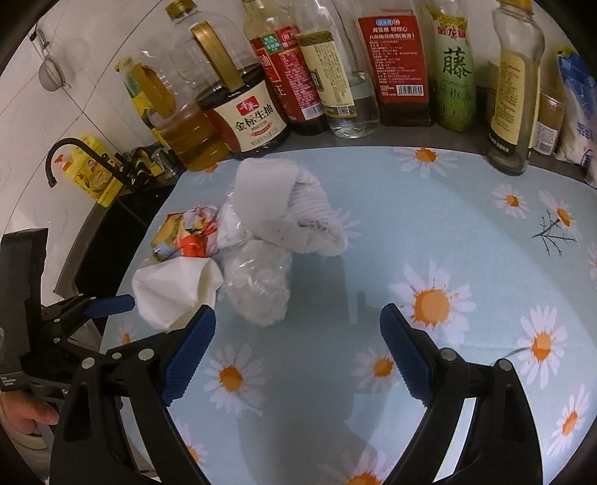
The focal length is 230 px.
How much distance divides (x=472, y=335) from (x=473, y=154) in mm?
186

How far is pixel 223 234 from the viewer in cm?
19.6

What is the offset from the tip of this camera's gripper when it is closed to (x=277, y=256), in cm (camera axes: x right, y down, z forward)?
(-1.4, -3.1, 2.7)

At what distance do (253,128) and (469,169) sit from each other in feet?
0.824

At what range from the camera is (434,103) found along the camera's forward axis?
0.629 feet

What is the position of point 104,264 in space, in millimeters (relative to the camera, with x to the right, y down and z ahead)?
(-596, 52, 526)

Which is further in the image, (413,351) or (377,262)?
(377,262)

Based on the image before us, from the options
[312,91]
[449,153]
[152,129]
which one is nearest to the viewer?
[449,153]

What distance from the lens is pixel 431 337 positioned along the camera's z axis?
0.404 feet

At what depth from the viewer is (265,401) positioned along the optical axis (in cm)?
14.0

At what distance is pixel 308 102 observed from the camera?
0.776 feet

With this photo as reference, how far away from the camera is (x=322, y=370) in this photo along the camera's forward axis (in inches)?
5.49

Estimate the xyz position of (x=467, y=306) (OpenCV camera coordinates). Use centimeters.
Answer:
(11.8, 4.0, 12.1)

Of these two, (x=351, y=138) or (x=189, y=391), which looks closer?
(x=189, y=391)

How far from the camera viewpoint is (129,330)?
0.229m

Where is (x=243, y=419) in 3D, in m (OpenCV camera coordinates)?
(-0.040, 0.132, 0.136)

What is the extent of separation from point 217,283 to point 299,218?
0.345ft

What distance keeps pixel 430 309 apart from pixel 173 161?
0.467m

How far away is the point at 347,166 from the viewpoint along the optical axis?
22.6 centimetres

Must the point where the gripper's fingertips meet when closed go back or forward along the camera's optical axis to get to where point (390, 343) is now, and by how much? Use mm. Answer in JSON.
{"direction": "back", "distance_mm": 33}

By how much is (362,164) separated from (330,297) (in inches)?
5.56

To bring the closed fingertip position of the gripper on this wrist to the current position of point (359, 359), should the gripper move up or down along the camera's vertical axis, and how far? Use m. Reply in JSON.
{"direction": "down", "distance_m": 0.038}

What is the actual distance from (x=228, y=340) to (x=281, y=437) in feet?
0.302

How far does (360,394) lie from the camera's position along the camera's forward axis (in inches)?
4.80

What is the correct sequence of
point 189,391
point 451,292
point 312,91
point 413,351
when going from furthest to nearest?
point 312,91
point 189,391
point 451,292
point 413,351

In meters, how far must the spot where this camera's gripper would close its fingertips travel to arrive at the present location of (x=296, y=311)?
0.042

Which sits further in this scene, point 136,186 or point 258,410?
point 136,186
